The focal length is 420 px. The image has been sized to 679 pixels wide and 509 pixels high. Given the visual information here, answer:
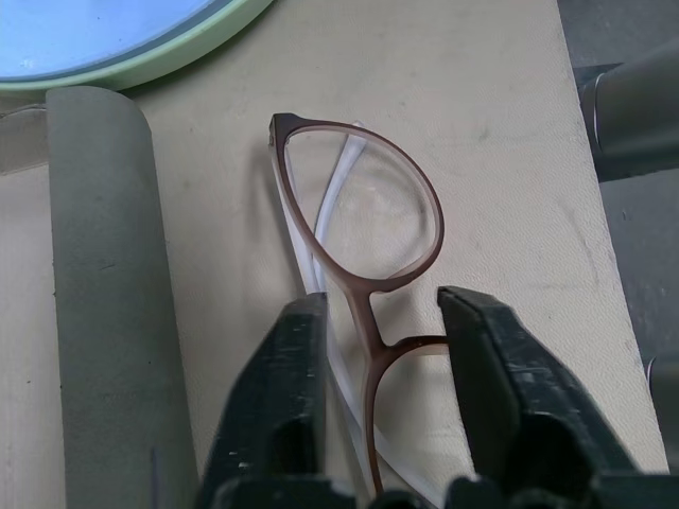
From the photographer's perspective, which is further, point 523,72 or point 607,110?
point 607,110

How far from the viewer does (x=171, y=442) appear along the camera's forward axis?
98 mm

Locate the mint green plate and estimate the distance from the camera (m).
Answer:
[159, 70], 0.134 m

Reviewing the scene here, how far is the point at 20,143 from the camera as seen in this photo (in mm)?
130

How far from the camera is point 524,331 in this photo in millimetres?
87

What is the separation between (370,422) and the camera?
0.106 meters

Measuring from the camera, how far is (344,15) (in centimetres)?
13.7

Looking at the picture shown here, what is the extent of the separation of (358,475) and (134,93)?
134 millimetres

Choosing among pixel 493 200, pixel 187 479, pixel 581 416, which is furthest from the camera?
pixel 493 200

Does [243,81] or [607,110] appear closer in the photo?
[243,81]

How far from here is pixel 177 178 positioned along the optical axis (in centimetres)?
12.9

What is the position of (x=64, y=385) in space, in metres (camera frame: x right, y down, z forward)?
(-0.064, 0.030, 0.096)

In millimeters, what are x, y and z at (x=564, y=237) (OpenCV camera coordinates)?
(64, -5, 118)

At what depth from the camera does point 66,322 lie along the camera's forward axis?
100mm

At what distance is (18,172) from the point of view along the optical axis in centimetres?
12.9

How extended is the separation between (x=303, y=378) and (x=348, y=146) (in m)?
0.079

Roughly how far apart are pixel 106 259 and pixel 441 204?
0.092 m

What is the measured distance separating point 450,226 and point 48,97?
12.0 cm

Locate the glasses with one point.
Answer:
(367, 215)
